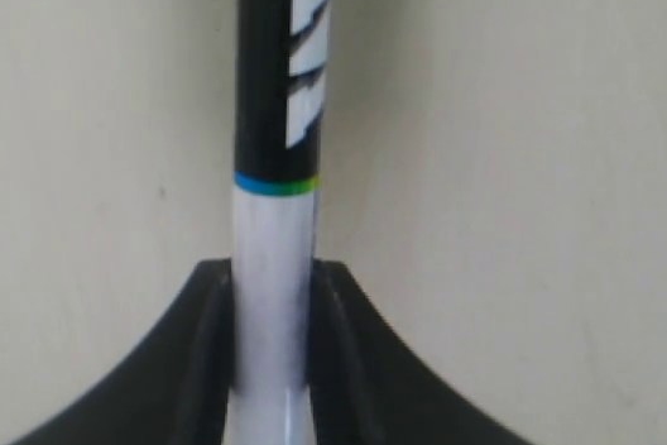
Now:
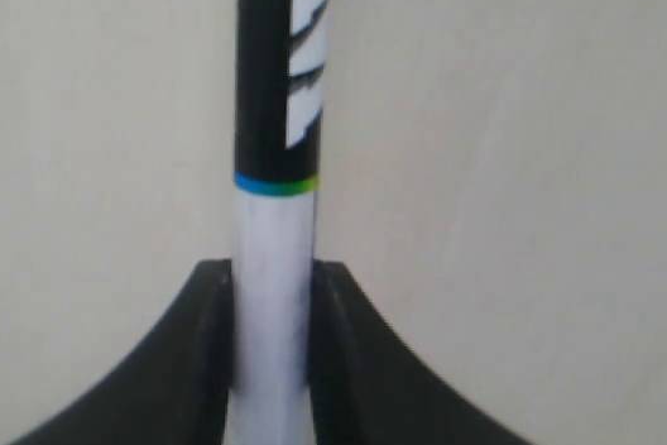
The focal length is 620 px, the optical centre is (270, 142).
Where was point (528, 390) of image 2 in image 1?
out of view
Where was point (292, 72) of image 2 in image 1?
moved
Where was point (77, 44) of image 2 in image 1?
out of view
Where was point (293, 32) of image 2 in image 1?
moved
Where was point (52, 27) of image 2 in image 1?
out of view
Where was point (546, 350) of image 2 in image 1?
out of view
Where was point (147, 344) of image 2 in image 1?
on the gripper
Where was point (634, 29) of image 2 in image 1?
out of view
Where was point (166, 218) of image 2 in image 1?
out of view
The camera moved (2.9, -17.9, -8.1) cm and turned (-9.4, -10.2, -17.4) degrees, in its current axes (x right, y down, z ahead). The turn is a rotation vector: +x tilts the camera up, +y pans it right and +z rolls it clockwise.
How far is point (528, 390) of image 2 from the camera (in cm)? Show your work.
In image 1: out of view, so can't triangulate
Depth by eye: about 15.2 cm
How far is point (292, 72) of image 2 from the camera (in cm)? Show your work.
In image 1: it moved, so can't triangulate
Depth by eye: about 8.7 cm
